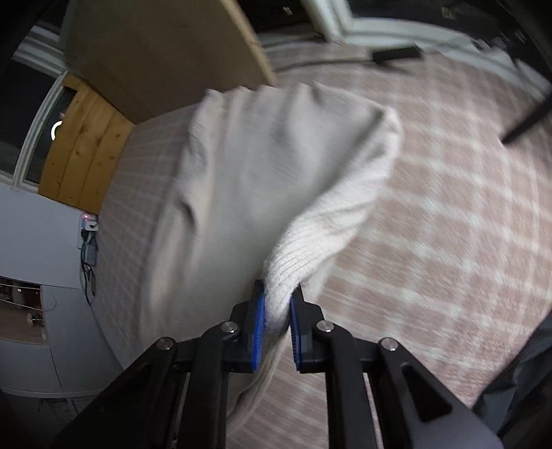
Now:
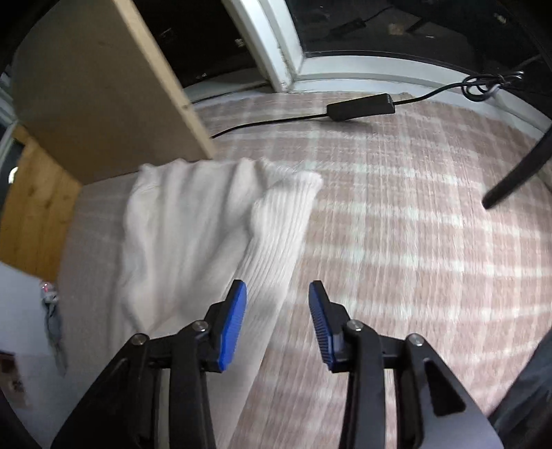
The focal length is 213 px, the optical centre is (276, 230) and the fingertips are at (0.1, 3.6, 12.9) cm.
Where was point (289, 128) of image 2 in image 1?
[338, 68]
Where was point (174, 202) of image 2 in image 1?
[238, 117]
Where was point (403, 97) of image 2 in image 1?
[432, 52]
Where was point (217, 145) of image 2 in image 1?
[277, 77]
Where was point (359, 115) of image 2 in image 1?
[394, 57]
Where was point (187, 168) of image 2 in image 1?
[250, 92]
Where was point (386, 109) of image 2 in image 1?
[419, 58]
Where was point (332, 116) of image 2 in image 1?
[375, 59]
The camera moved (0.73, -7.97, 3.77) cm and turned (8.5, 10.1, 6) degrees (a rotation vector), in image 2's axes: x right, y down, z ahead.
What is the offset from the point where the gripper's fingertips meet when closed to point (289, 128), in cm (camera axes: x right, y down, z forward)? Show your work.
Match in image 1: (338, 68)
Lens distortion: too large to triangulate
Depth by eye: about 22.1 cm
Right of the camera: about 1.5 cm
Down from the camera: about -11.5 cm
Offset = (right, down, depth) - fingertips = (1.5, -11.5, 22.1) - (0.1, 3.6, 12.9) = (1.4, -15.1, 9.2) cm
Is that point where the fingertips would close? no
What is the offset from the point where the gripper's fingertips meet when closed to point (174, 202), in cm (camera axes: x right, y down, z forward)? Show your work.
Match in image 1: (238, 117)
Lens distortion: too large to triangulate
Depth by eye: about 24.4 cm
Right of the camera: about -12.9 cm
Down from the camera: about -3.5 cm
Offset = (right, down, depth) - fingertips = (-12.9, -3.5, 24.4) - (0.1, 3.6, 12.9) = (-13.0, -7.1, 11.5) cm
Is that point where the fingertips would close? no
